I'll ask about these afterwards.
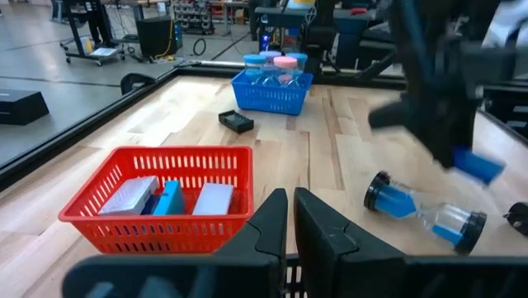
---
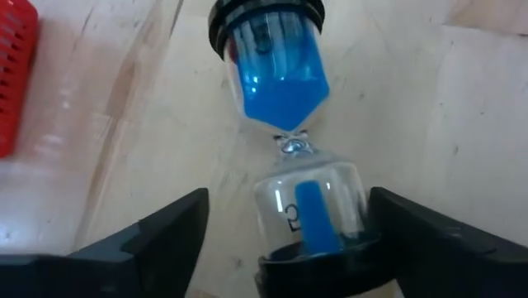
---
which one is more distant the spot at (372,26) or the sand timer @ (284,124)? The spot at (372,26)
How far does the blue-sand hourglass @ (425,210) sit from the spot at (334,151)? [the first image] 0.158 m
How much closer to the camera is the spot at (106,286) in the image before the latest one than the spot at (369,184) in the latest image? 0.076 m
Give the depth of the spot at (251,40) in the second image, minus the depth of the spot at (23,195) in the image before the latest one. -0.217 m
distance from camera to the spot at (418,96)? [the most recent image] 0.115 m
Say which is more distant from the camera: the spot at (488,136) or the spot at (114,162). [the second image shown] The spot at (114,162)
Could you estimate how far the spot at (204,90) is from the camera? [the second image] 0.131 m
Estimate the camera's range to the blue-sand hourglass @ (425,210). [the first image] 0.285 m
